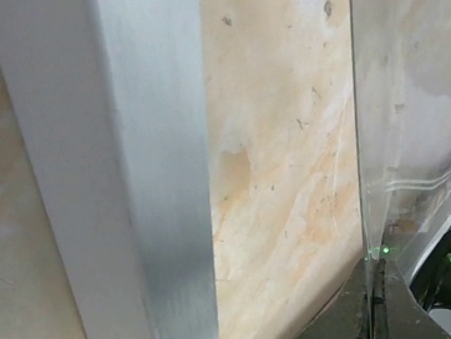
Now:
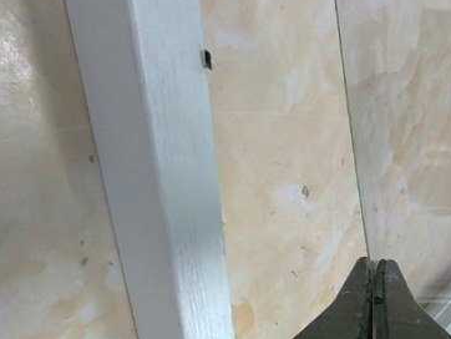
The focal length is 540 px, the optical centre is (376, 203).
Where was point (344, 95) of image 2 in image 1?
out of view
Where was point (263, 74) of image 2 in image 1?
out of view
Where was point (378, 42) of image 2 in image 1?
out of view
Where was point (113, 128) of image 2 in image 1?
out of view
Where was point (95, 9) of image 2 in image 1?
out of view
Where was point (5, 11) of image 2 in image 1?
out of view
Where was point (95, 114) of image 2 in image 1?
out of view
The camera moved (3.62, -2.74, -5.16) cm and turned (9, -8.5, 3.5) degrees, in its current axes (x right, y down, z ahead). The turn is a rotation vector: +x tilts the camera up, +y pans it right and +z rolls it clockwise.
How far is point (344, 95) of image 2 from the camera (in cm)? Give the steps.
In image 1: out of view, so can't triangulate
Depth ~ 22.2 cm
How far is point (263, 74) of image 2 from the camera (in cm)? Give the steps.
In image 1: out of view, so can't triangulate
Depth ~ 18.0 cm
